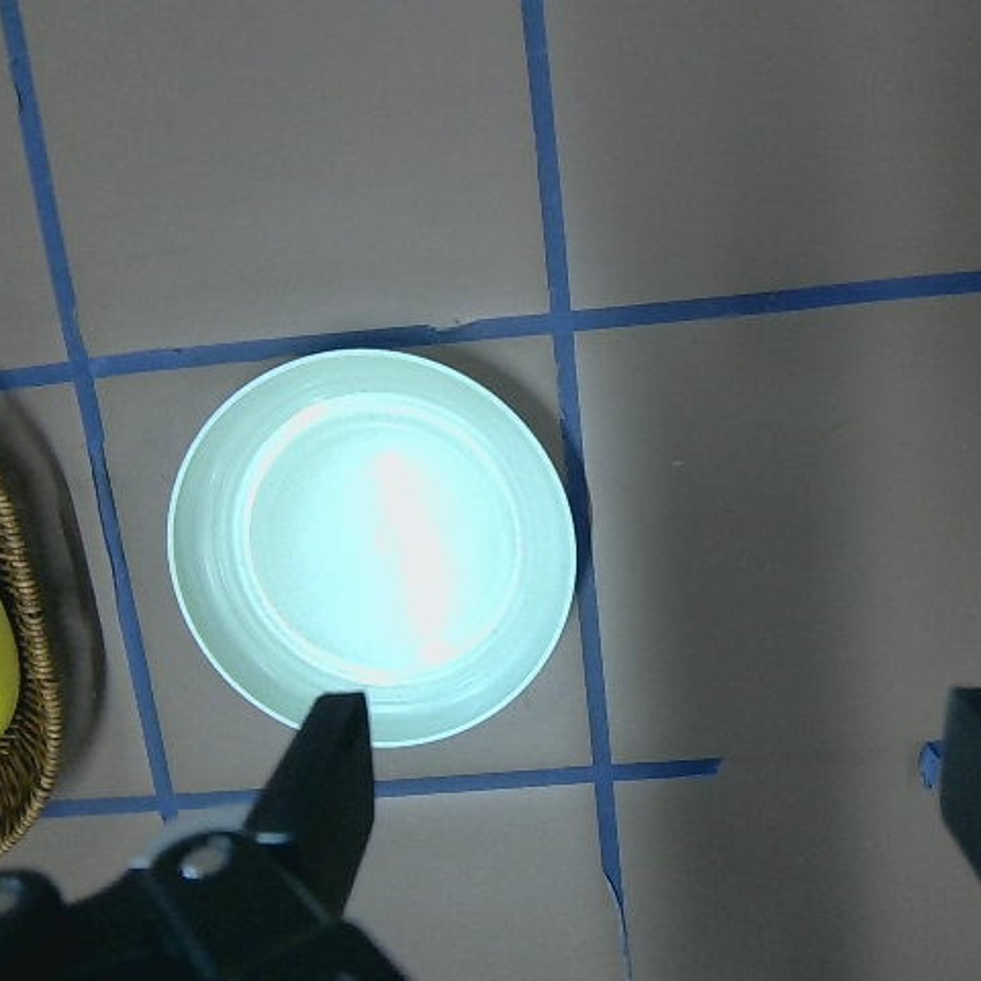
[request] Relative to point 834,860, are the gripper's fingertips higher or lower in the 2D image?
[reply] In the 2D image, the gripper's fingertips appear higher than point 834,860.
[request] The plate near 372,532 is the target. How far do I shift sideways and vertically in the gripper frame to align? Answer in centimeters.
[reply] The gripper should go 12.3 centimeters left and 4.8 centimeters down.
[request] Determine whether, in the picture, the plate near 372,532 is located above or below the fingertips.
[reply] In the picture, the plate near 372,532 is above the fingertips.
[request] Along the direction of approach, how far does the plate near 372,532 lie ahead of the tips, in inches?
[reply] 12.0 inches in the pointing direction.
